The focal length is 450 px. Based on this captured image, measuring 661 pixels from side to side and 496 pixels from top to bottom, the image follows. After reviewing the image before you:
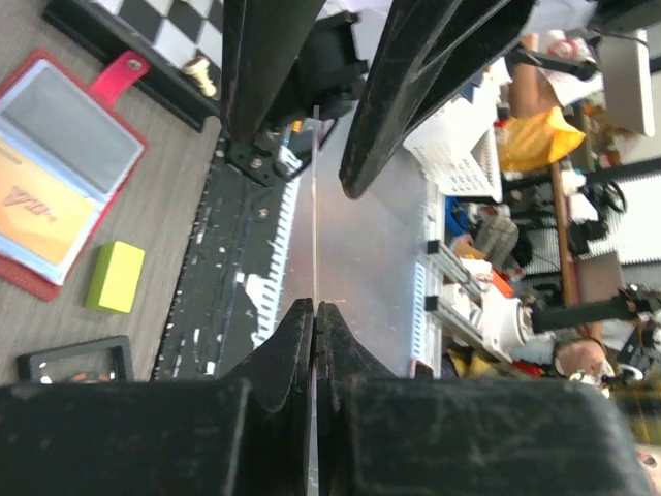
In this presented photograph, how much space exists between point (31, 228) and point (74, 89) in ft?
0.380

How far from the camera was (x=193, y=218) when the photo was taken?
42.5 cm

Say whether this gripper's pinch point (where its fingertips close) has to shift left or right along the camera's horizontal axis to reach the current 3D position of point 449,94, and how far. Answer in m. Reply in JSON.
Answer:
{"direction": "right", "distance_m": 0.045}

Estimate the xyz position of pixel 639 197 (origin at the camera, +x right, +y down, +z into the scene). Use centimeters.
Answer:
(251.5, -40.7, 366.3)

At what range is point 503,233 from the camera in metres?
3.835

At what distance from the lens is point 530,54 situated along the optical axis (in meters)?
1.180

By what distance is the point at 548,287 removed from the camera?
3.209m

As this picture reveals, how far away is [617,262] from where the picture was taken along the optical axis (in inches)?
99.44

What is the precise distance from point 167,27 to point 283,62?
30.4 cm

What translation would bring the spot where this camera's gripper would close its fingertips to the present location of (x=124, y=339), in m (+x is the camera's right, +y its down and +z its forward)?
(-0.150, 0.051, 0.184)

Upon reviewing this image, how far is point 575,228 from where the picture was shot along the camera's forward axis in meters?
2.767

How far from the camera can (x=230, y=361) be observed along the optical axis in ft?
1.416

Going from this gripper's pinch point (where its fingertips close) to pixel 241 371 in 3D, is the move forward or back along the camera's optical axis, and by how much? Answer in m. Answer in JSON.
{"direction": "back", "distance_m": 0.065}

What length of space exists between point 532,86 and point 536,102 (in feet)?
0.198

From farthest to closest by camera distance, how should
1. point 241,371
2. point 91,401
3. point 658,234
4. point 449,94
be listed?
point 658,234 > point 449,94 > point 241,371 > point 91,401

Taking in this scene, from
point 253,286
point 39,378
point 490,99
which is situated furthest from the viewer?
point 490,99

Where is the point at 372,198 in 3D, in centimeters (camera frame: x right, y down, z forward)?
(6.7, -8.0, 73.1)

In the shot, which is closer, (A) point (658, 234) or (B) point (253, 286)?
(B) point (253, 286)

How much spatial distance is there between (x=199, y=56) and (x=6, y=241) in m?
0.226

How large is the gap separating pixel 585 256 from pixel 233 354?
2.807m

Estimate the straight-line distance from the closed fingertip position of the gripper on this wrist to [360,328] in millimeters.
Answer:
508

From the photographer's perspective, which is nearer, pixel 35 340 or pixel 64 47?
pixel 35 340

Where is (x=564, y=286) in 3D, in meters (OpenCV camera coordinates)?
(1.331, 0.221, 2.562)

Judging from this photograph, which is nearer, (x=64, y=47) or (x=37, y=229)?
(x=37, y=229)

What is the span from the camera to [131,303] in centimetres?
33.4

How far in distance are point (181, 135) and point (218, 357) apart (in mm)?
216

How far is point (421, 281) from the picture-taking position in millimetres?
845
